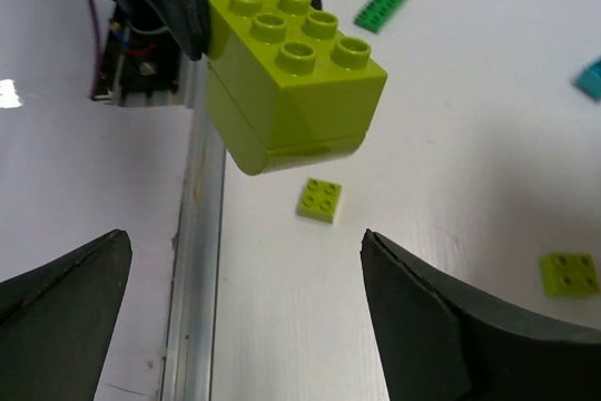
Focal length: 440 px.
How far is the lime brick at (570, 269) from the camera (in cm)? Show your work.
True size ≈ 3.4 cm
Opposite edges: (570, 253), (570, 295)
Size in the image = 295 - 253 = 42 px
Depth = focal length × true size / size in the image = 440 × 3.4 / 42 = 35.6 cm
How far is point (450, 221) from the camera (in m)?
0.385
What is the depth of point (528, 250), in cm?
36.5
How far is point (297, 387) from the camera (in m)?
0.341
